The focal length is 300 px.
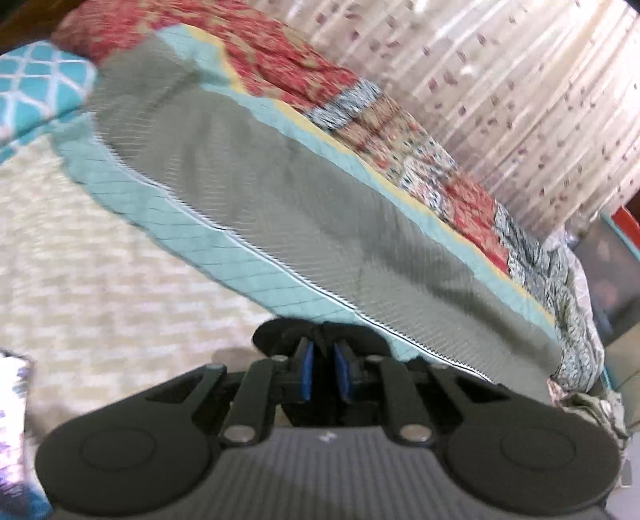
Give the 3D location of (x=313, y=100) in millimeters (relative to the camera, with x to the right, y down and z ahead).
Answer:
(-39, -454, 683)

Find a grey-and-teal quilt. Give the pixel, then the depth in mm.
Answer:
(300,208), 506 mm

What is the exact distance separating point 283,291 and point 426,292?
11.78 inches

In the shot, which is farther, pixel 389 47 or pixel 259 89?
pixel 389 47

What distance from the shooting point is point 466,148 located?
3.363 feet

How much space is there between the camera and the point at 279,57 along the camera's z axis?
66.0cm

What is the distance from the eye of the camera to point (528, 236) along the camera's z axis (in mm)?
1001

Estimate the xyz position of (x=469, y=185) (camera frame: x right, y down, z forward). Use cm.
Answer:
(46.6, -29.9, 88.3)

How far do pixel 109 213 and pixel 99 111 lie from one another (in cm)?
23.1

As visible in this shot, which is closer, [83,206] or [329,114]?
[83,206]

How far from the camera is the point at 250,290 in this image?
38.1 centimetres

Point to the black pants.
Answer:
[320,340]

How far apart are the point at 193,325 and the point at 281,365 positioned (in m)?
0.25

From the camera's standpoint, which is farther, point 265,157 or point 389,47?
point 389,47

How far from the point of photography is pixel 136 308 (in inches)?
10.85

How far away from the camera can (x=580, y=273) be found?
872mm

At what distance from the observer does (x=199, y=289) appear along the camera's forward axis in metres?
0.34

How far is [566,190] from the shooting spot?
3.269 ft

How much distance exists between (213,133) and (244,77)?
0.775 ft

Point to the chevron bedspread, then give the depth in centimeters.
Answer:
[100, 280], 26.8 centimeters
